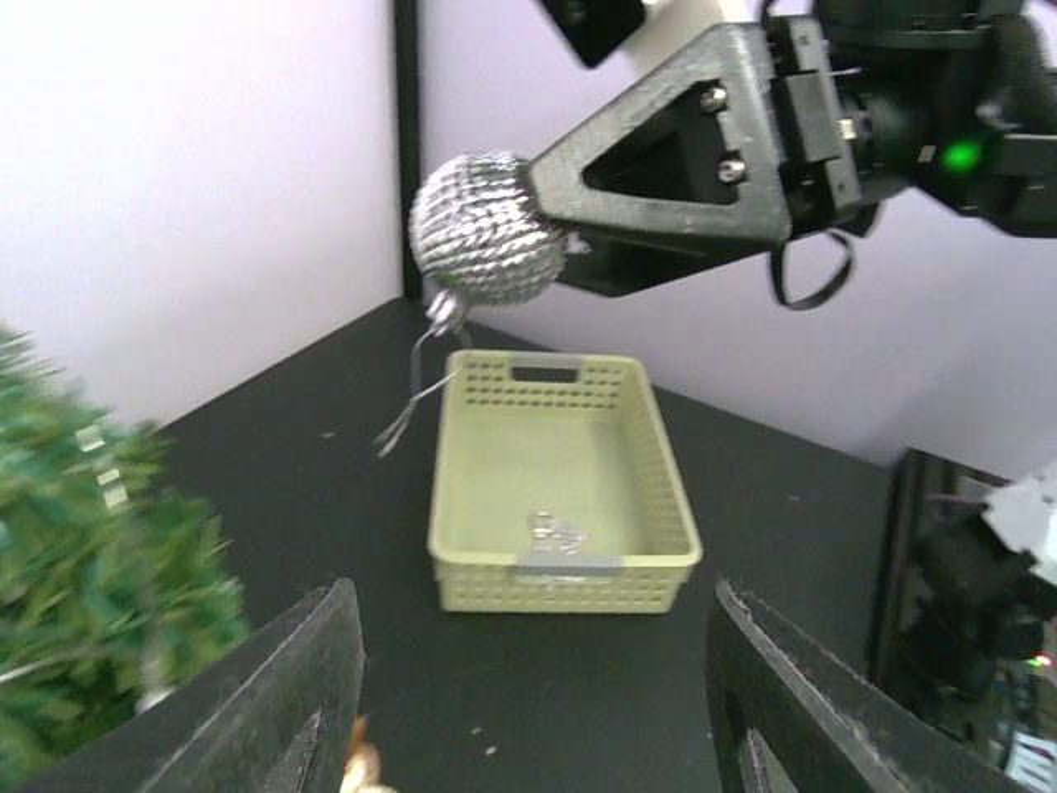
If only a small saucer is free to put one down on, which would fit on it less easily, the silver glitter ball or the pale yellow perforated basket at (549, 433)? The pale yellow perforated basket
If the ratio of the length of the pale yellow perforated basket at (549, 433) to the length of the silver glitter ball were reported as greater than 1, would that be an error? No
